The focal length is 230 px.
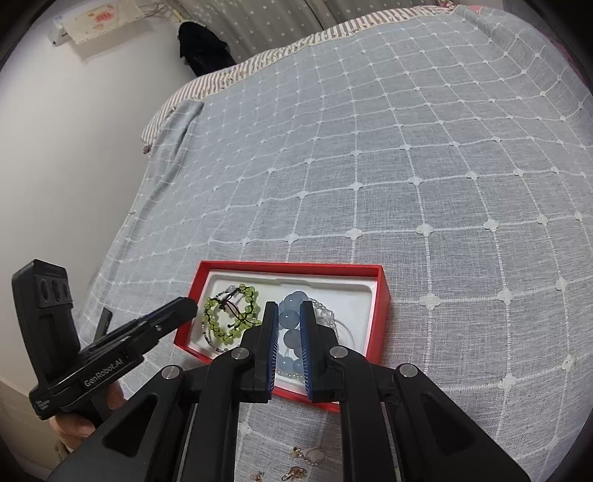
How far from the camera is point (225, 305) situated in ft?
0.562

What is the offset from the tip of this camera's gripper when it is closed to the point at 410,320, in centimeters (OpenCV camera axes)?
(8.1, 1.1, 0.6)

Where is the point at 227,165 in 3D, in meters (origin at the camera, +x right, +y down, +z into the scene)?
(-0.120, -0.162, 0.405)

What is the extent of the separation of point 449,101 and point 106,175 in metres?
1.452

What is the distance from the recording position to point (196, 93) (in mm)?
609

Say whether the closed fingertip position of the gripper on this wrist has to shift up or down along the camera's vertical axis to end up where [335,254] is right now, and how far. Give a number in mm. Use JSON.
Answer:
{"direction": "up", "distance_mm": 33}

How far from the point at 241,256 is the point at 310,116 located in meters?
0.273

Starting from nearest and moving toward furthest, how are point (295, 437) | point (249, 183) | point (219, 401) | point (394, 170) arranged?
point (219, 401) → point (295, 437) → point (394, 170) → point (249, 183)

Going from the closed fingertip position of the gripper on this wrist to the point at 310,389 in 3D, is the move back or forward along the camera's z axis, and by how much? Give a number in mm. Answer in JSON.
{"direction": "back", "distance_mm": 63}

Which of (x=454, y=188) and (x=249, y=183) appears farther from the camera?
(x=249, y=183)

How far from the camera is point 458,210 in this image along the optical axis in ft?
0.502

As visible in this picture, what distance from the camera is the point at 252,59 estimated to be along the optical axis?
532 mm

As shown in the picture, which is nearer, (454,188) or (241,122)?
(454,188)

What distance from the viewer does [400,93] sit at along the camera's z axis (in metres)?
0.266

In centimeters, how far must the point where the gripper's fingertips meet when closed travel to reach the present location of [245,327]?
4.8

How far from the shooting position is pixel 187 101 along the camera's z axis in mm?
601

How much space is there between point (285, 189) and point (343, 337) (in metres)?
0.200

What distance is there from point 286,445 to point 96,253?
4.203ft

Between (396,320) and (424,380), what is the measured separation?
0.282 ft

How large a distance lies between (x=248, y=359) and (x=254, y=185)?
0.902 ft

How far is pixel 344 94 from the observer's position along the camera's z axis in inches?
13.00

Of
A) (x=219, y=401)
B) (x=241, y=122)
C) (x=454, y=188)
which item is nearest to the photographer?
(x=219, y=401)

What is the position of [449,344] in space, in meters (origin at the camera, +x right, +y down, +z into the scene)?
(0.103, 0.061, 0.112)

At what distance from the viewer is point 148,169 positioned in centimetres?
63.7

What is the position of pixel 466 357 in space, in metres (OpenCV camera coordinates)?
(0.113, 0.068, 0.100)

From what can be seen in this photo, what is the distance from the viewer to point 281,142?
0.348 meters

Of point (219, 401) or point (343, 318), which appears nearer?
point (219, 401)
